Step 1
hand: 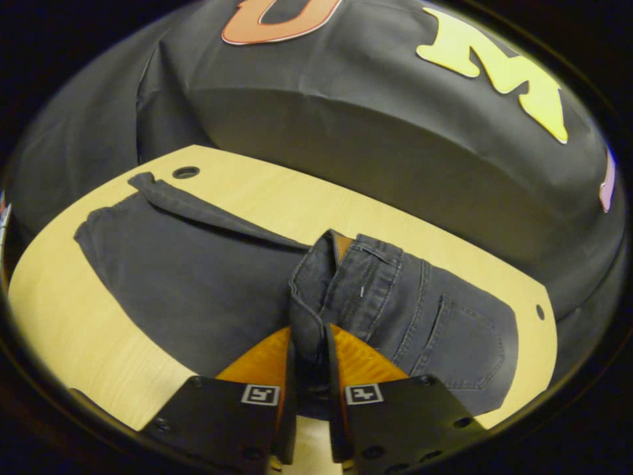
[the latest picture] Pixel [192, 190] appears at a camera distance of 31.3 cm.
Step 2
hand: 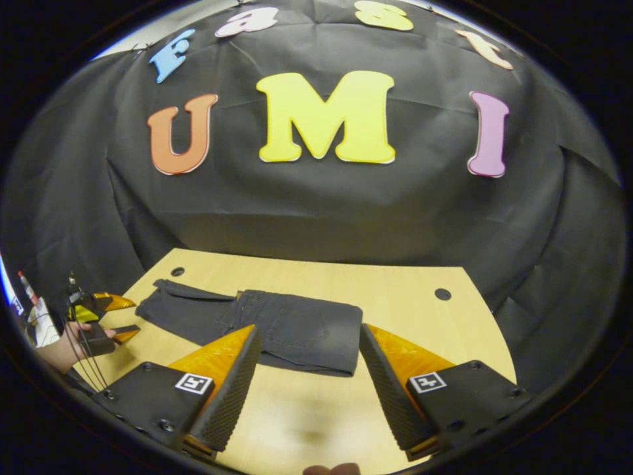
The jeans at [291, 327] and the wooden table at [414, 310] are 31.6 cm apart.
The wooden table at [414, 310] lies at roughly 47.8 cm from the camera.
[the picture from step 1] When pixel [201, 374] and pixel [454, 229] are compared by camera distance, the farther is pixel [454, 229].
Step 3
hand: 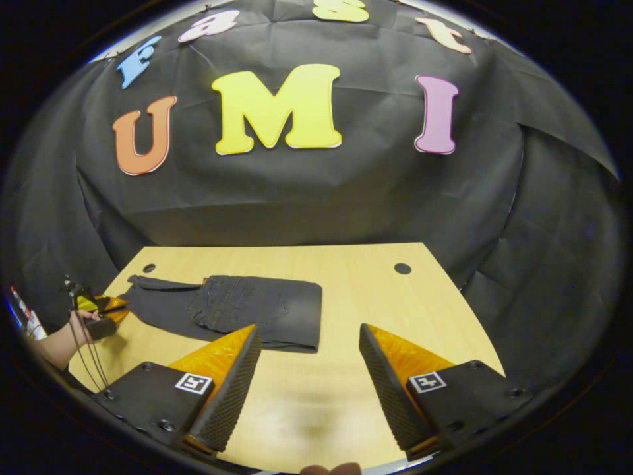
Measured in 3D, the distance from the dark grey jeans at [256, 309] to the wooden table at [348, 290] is 23.9 cm.
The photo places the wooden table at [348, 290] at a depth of 52.8 cm.
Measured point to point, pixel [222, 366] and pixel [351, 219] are 62.0 cm apart.
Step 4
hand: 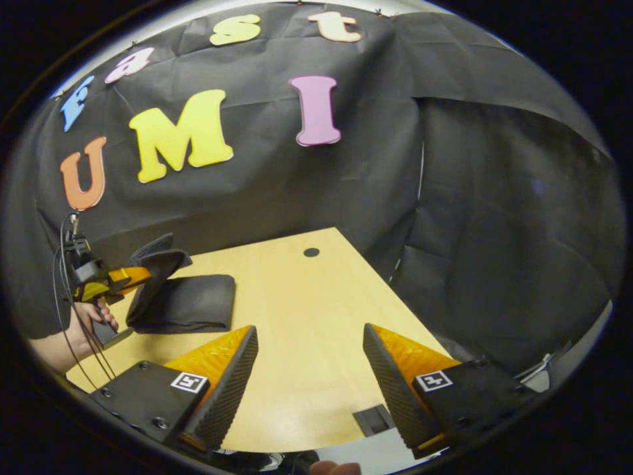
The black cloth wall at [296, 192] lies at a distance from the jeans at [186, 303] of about 54.9 cm.
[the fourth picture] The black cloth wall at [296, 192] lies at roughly 74.3 cm from the camera.
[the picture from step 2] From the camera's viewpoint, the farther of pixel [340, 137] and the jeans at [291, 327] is pixel [340, 137].
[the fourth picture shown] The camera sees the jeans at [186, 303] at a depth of 45.3 cm.
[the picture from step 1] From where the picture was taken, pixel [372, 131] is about 32.0 cm away.
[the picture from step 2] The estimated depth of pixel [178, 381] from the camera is 5.7 cm.
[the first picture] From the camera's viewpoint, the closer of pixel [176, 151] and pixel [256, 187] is pixel [256, 187].
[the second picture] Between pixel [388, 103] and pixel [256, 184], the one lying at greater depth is pixel [256, 184].
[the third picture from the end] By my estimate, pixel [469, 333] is 37.6 cm from the camera.
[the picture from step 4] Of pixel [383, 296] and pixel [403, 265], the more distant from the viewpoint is pixel [403, 265].
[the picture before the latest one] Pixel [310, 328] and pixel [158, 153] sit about 71.9 cm from each other.
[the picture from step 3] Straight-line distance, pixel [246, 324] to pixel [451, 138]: 81.1 cm.
